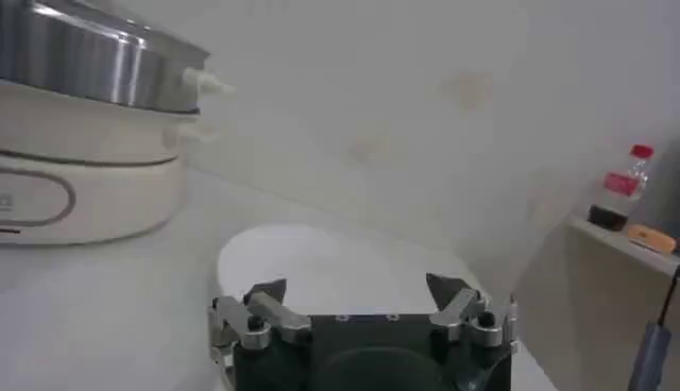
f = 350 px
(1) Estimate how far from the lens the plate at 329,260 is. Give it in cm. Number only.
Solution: 48.6
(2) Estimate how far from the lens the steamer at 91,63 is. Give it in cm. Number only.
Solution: 28.9
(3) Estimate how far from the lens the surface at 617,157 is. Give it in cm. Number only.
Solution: 68.7
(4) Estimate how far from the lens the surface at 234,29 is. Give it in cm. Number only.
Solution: 64.8
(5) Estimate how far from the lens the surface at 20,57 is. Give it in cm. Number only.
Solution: 26.4
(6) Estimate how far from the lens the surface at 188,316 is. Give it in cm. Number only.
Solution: 30.5
